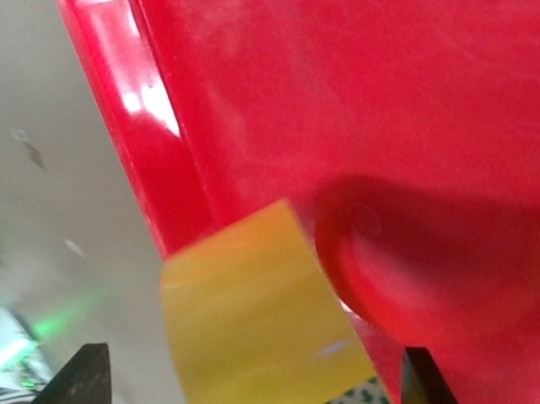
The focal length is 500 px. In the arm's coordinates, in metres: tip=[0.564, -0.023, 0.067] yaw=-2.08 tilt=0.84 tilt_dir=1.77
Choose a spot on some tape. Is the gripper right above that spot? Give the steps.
Tape: at (254, 354)
Going straight down, the gripper lands at: (261, 358)
Error right in the image ≈ 0.002 m
Error up in the image ≈ 0.010 m
Image right, in the arm's axes = (cos(yaw), sin(yaw)) = (cos(-2.08), sin(-2.08)) = (-0.487, -0.873)
Image up, in the arm's axes = (-sin(yaw), cos(yaw)) = (0.873, -0.487)
Move = error right × image right + error up × image up = 0.002 × (-0.487, -0.873) + 0.010 × (0.873, -0.487) = (0.008, -0.007) m
New position = tip + move = (0.564, -0.023) + (0.008, -0.007) = (0.572, -0.030) m
Distance to move = √(0.008² + (-0.007)²) = 0.011 m
Lined up (within 0.02 m)? 0.011 < 0.02, so yes
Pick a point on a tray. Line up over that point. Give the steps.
Tray: at (458, 60)
Going straight down, the gripper lands at: (261, 358)
Error right in the image ≈ 0.020 m
Error up in the image ≈ 0.087 m
Image right, in the arm's axes = (cos(yaw), sin(yaw)) = (cos(-2.08), sin(-2.08)) = (-0.487, -0.873)
Image up, in the arm's axes = (-sin(yaw), cos(yaw)) = (0.873, -0.487)
Move = error right × image right + error up × image up = 0.020 × (-0.487, -0.873) + 0.087 × (0.873, -0.487) = (0.066, -0.060) m
New position = tip + move = (0.564, -0.023) + (0.066, -0.060) = (0.630, -0.083) m
Distance to move = √(0.066² + (-0.060)²) = 0.089 m
Lined up already (within 0.02 m)? 0.089 ≥ 0.02, so no
